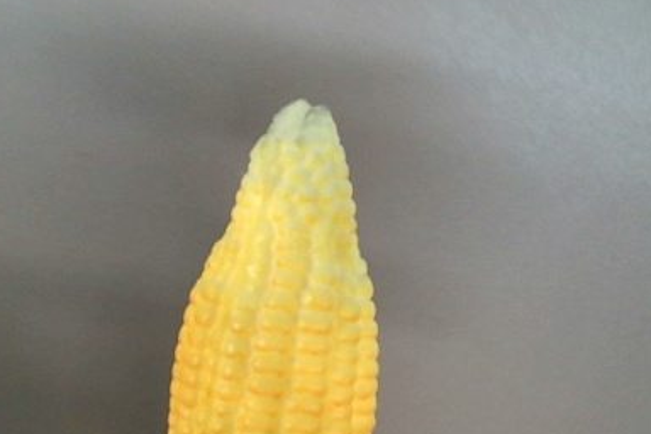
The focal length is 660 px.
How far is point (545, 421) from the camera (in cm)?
30.5
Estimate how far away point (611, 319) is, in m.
0.288
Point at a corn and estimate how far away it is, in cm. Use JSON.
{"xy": [273, 390], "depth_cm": 11.6}
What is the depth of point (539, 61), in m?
0.265
